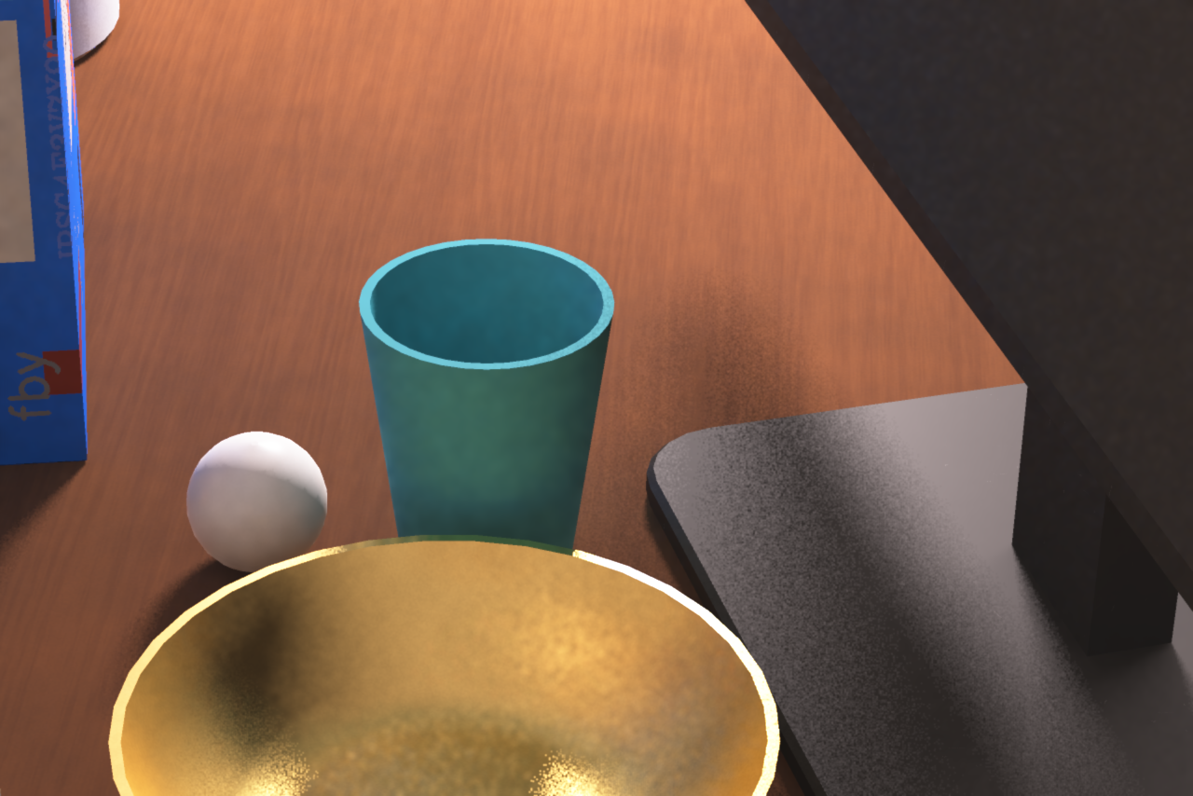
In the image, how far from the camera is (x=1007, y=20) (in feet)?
2.990

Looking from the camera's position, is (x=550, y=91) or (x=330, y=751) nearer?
(x=330, y=751)

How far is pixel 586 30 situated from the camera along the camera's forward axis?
1.286m

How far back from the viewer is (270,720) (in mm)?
914

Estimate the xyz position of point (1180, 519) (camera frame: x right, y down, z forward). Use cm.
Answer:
(14.2, 3.0, 84.6)

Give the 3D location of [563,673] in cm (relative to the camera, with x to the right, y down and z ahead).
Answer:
(-0.9, 7.4, 93.0)

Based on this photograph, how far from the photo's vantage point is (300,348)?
3.582 feet

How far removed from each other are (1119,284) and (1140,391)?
27mm

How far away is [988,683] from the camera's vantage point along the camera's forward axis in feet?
3.062

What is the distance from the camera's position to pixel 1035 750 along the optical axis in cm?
90.9

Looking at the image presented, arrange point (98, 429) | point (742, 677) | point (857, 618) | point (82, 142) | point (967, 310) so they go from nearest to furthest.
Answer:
point (742, 677)
point (857, 618)
point (98, 429)
point (967, 310)
point (82, 142)

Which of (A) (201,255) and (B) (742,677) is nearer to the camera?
(B) (742,677)

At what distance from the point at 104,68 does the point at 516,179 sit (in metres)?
0.170

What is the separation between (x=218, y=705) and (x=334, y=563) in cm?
5.4

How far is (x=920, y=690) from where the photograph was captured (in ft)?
3.052

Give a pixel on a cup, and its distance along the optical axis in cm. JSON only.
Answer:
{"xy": [486, 417], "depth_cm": 93.6}

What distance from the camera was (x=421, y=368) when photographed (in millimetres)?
930

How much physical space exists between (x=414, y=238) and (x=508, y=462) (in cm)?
22.0
